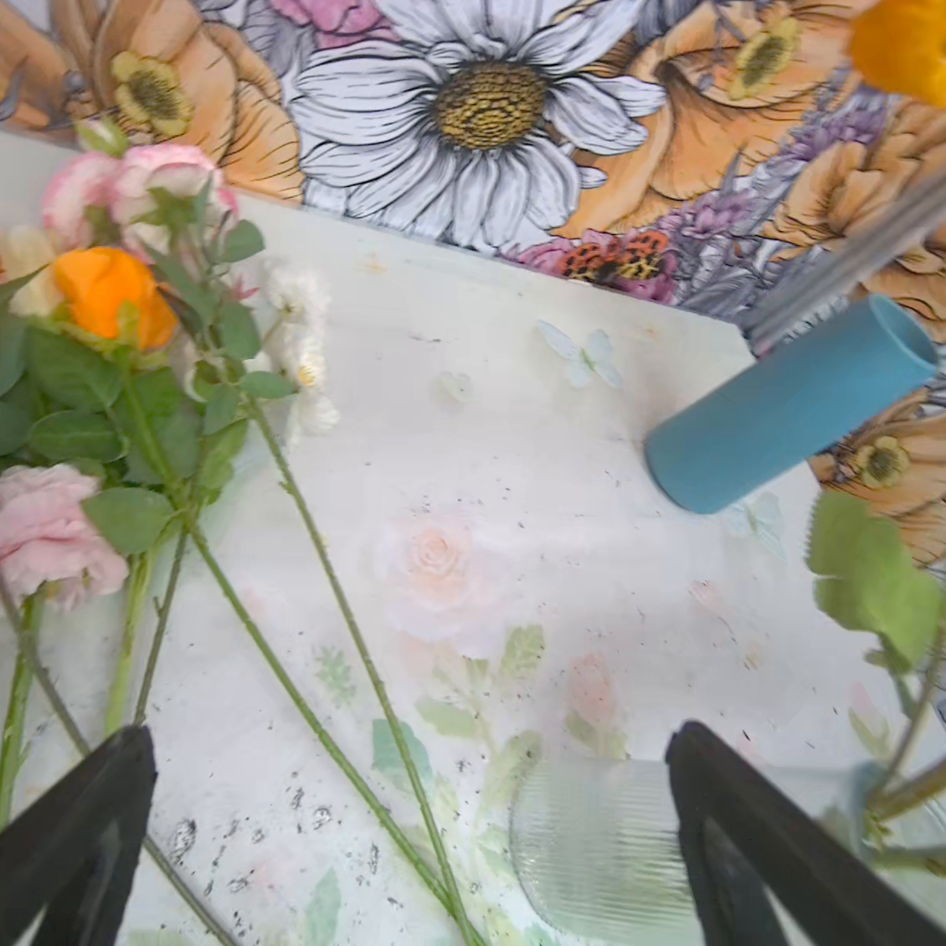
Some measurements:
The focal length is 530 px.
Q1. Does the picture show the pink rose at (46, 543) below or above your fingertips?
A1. above

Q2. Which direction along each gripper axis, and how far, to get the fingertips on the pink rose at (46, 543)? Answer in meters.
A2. 0.168 m left, 0.057 m down, 0.144 m forward

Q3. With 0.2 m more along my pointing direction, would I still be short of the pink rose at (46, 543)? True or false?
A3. false

